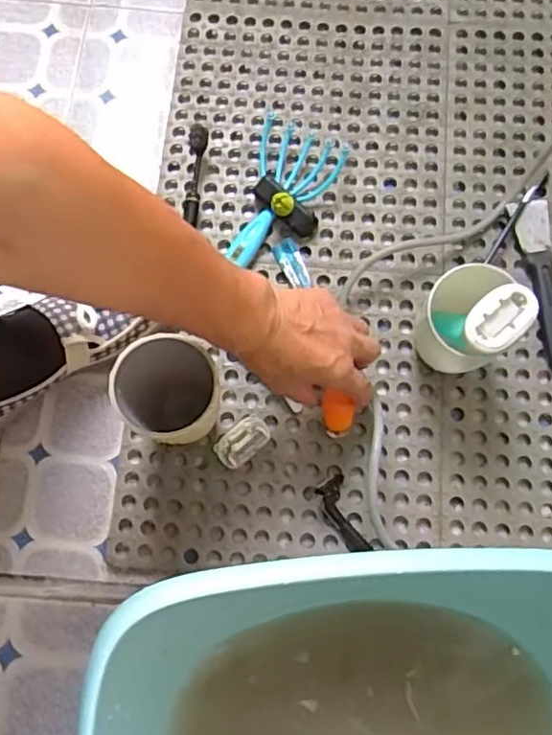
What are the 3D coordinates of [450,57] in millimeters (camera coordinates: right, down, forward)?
(185, -328, 676)

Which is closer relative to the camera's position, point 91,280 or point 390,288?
point 91,280

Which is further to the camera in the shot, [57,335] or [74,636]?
[57,335]

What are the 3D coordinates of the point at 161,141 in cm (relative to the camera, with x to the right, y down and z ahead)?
(-11.8, -23.4, 65.2)

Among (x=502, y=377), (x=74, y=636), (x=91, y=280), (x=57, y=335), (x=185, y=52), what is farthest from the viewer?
(x=185, y=52)

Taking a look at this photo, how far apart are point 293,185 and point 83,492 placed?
35.7cm

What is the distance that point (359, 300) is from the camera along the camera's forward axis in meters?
0.61

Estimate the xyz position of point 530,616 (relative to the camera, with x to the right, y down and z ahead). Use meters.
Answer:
(0.156, 0.153, 0.389)

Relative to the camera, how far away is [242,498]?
0.56 m

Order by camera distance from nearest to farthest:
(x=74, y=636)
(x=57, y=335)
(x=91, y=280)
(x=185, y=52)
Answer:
(x=91, y=280)
(x=74, y=636)
(x=57, y=335)
(x=185, y=52)

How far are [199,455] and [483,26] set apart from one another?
0.55 meters

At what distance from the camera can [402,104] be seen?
663 mm

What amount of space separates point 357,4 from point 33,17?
358mm

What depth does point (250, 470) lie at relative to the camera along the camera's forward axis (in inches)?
22.29

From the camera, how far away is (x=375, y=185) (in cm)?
63.9

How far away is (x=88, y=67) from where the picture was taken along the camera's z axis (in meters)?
0.68

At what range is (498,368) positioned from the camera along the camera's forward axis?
0.59 m

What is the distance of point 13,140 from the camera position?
0.781 ft

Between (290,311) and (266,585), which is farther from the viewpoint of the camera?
(290,311)

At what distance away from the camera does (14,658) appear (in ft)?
1.41

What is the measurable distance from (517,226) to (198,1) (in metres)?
0.42

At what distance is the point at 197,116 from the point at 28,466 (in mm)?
390

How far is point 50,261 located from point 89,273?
0.02 meters
